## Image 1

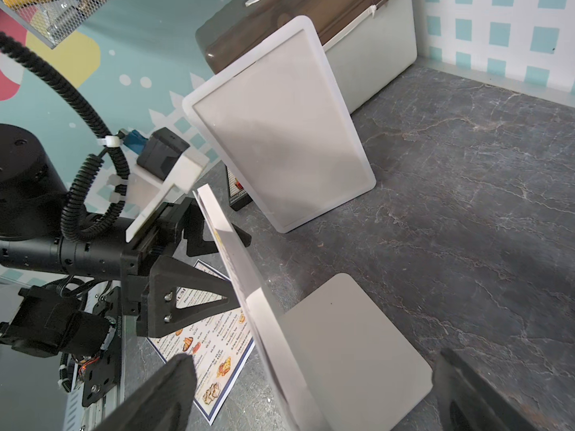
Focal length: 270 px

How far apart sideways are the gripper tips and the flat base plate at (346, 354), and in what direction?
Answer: 3.9 centimetres to the right
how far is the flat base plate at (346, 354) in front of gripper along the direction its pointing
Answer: ~14.2 centimetres
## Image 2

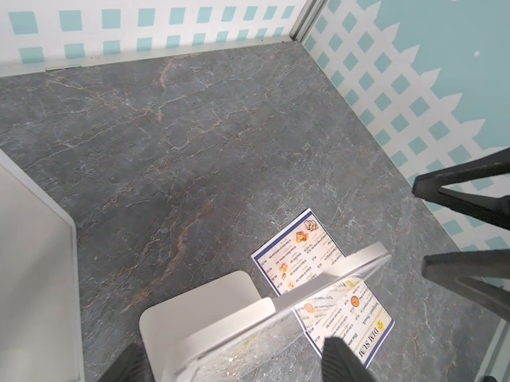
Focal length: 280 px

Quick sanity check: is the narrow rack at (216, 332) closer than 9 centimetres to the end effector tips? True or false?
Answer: true
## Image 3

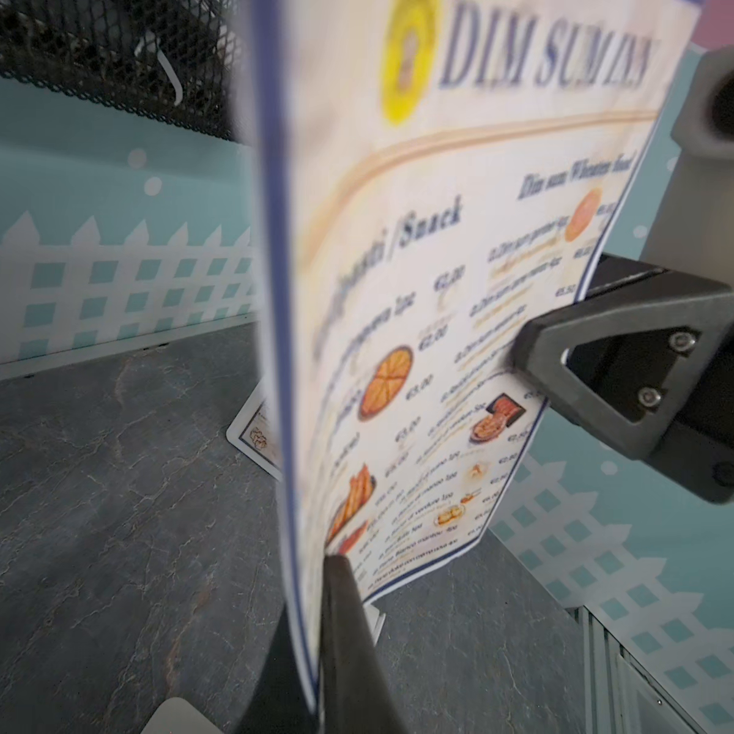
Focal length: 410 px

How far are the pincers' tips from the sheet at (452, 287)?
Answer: ~7.2 centimetres
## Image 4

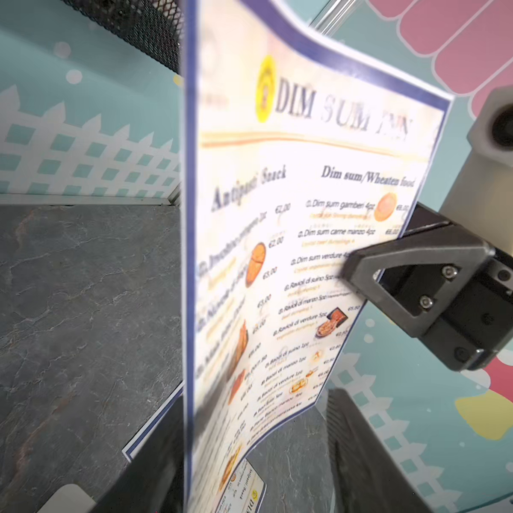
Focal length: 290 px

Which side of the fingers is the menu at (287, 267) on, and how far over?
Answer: 1.3 centimetres to the right
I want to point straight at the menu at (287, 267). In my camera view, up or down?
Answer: up
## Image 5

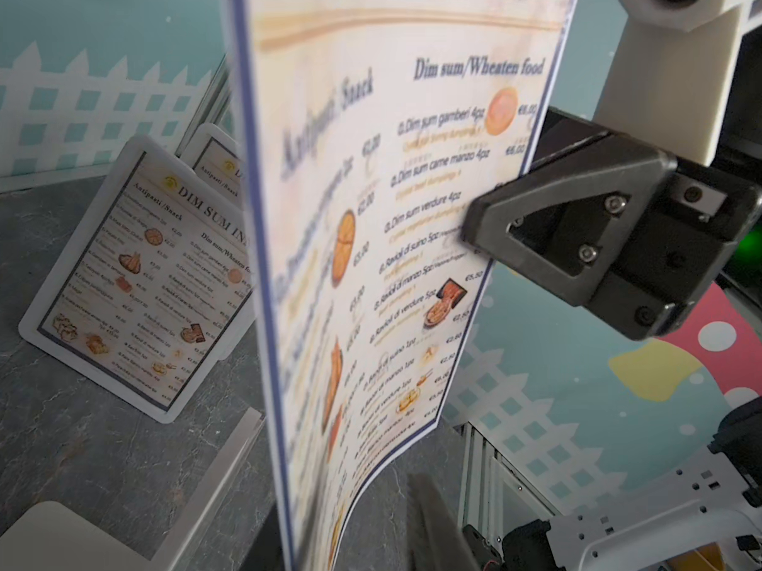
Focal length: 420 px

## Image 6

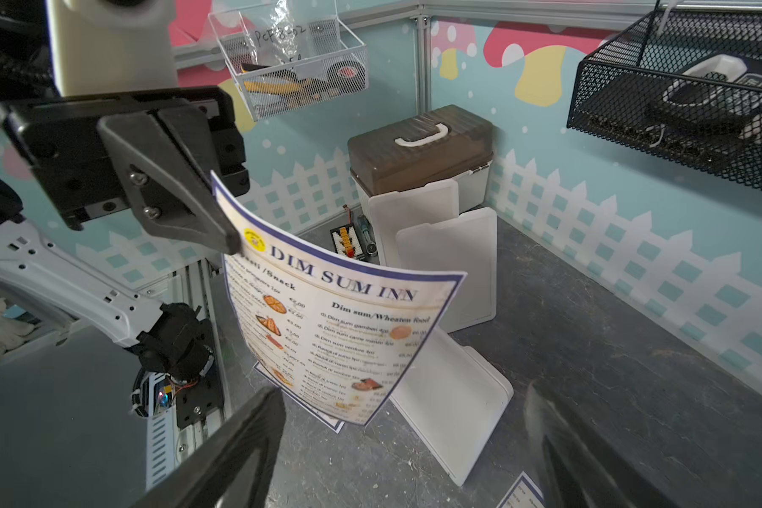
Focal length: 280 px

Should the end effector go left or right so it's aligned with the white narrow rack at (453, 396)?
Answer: right
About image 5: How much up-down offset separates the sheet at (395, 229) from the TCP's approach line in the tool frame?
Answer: 4.3 centimetres up
